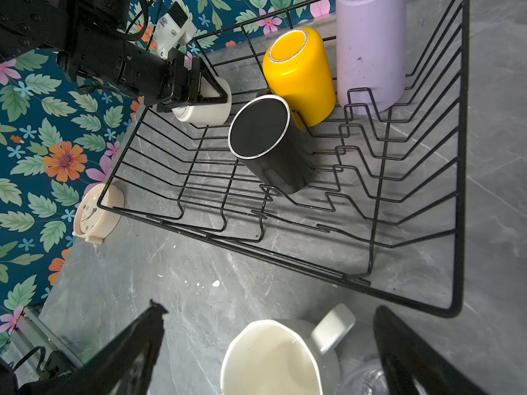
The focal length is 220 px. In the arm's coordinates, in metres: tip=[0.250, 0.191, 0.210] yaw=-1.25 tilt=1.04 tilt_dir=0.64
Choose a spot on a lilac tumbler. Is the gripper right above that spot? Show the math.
Lilac tumbler: pixel (370, 21)
Spot straight below the gripper: (323, 316)
Offset right in the image ≈ 0.088 m
Offset up in the image ≈ 0.233 m
Image right, in the arm's axes = (cos(yaw), sin(yaw)) = (cos(-1.25), sin(-1.25)) = (0.315, -0.949)
Image up, in the arm's axes = (-sin(yaw), cos(yaw)) = (0.949, 0.315)
Move = offset right * image right + offset up * image up = 0.088 * (0.315, -0.949) + 0.233 * (0.949, 0.315) = (0.249, -0.010) m
New position = tip + move = (0.250, 0.191) + (0.249, -0.010) = (0.499, 0.181) m
Length of the move = sqrt(0.249^2 + (-0.010)^2) = 0.249 m
Lined up (within 0.02 m)? 0.249 >= 0.02, so no
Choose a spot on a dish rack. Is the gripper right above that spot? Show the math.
Dish rack: pixel (368, 231)
Spot straight below the gripper: (323, 316)
Offset right in the image ≈ 0.041 m
Offset up in the image ≈ 0.086 m
Image right, in the arm's axes = (cos(yaw), sin(yaw)) = (cos(-1.25), sin(-1.25)) = (0.315, -0.949)
Image up, in the arm's axes = (-sin(yaw), cos(yaw)) = (0.949, 0.315)
Move = offset right * image right + offset up * image up = 0.041 * (0.315, -0.949) + 0.086 * (0.949, 0.315) = (0.095, -0.012) m
New position = tip + move = (0.250, 0.191) + (0.095, -0.012) = (0.345, 0.179) m
Length of the move = sqrt(0.095^2 + (-0.012)^2) = 0.096 m
Lined up (within 0.02 m)? 0.096 >= 0.02, so no
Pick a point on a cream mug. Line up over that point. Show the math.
Cream mug: pixel (280, 358)
Spot straight below the gripper: (323, 316)
Offset right in the image ≈ -0.082 m
Offset up in the image ≈ -0.040 m
Image right, in the arm's axes = (cos(yaw), sin(yaw)) = (cos(-1.25), sin(-1.25)) = (0.315, -0.949)
Image up, in the arm's axes = (-sin(yaw), cos(yaw)) = (0.949, 0.315)
Move = offset right * image right + offset up * image up = -0.082 * (0.315, -0.949) + (-0.040) * (0.949, 0.315) = (-0.064, 0.065) m
New position = tip + move = (0.250, 0.191) + (-0.064, 0.065) = (0.186, 0.256) m
Length of the move = sqrt((-0.064)^2 + 0.065^2) = 0.091 m
Lined up before the move (within 0.02 m)? 0.091 >= 0.02, so no
